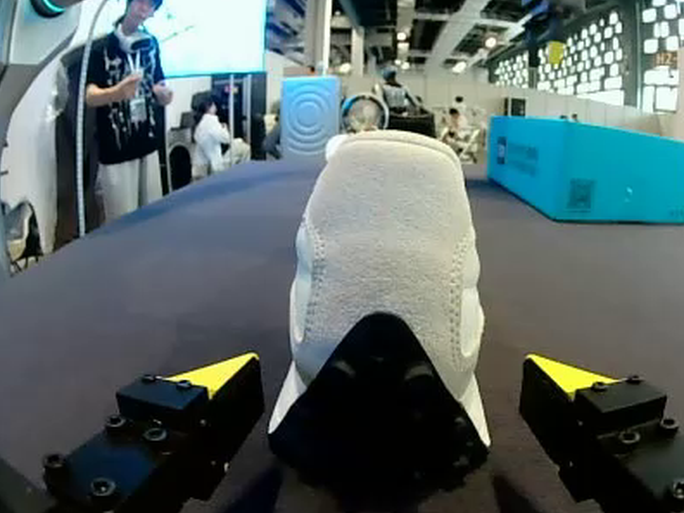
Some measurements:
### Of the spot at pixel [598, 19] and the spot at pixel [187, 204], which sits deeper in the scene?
The spot at pixel [598, 19].

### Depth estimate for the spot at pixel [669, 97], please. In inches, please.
133.6 inches.

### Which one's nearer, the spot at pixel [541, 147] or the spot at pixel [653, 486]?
The spot at pixel [653, 486].

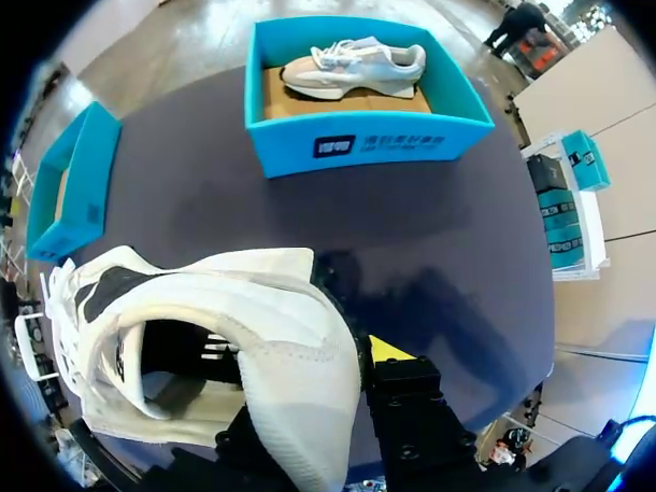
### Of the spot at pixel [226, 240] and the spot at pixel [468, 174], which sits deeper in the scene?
The spot at pixel [468, 174].

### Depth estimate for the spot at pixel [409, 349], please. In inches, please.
13.3 inches.

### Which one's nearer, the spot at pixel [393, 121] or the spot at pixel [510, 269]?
The spot at pixel [393, 121].

